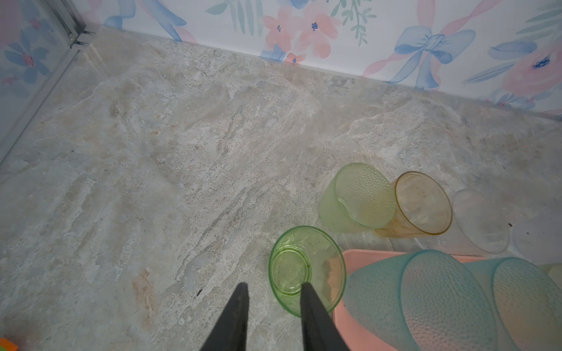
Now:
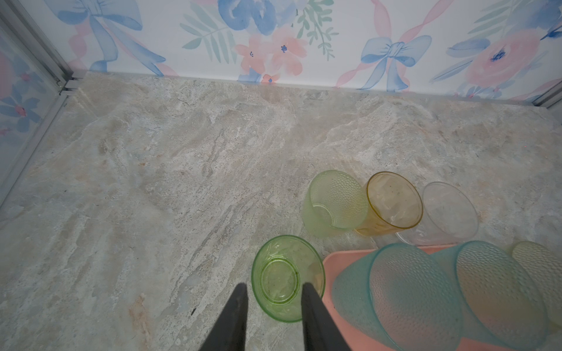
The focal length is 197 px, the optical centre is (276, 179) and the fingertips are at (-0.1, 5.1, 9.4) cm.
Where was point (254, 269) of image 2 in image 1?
[271, 258]
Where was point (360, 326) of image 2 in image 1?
[378, 331]
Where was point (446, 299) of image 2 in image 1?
[480, 316]
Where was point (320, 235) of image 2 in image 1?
[335, 230]
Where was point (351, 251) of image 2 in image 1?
[368, 251]
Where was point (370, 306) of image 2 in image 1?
[399, 313]
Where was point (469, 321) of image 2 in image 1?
[502, 342]
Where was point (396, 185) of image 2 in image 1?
[424, 188]
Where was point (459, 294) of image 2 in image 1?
[494, 313]
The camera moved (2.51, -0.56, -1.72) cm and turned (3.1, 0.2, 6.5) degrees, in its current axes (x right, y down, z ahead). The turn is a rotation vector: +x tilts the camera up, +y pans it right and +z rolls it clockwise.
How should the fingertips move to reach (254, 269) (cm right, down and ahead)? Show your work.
Match in image 1: (271, 258)
Lens distortion: small
Without the rotation = (271, 258) rotated by (-3.1, -0.2, -6.5) degrees = (280, 271)
Shift in x = 280 - 254 = 26 px
Pixels from centre = 280 - 276 = 4 px
Depth = (focal length × move right - pixels from centre × move ahead) / shift = (197 × 2.51 - 4 × (-1.72)) / 26 = (494.47 - (-6.88)) / 26 = 501.35 / 26 = 19.3 cm
Right of the camera ≈ -2.2 cm
Down from the camera ≈ 8.3 cm
From the fingertips = (right, down, depth) - fingertips = (-2.2, 8.3, 19.3) - (-0.1, 5.1, 9.4) = (-2.1, 3.2, 9.9) cm
Between the fingers? no
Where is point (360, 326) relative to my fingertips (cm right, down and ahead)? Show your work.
Match in image 1: (378, 331)
Lens distortion: small
Without the rotation = (378, 331) rotated by (-3.1, -0.2, -6.5) degrees = (399, 335)
Shift in x = 399 - 360 = 39 px
Pixels from centre = 399 - 276 = 123 px
Depth = (focal length × move right - pixels from centre × move ahead) / shift = (197 × 2.51 - 123 × (-1.72)) / 39 = (494.47 - (-211.56)) / 39 = 706.03 / 39 = 18.1 cm
Right of the camera ≈ 7.7 cm
Down from the camera ≈ 12.6 cm
From the fingertips = (right, down, depth) - fingertips = (7.7, 12.6, 18.1) - (-0.1, 5.1, 9.4) = (7.8, 7.5, 8.7) cm
Between the fingers? no
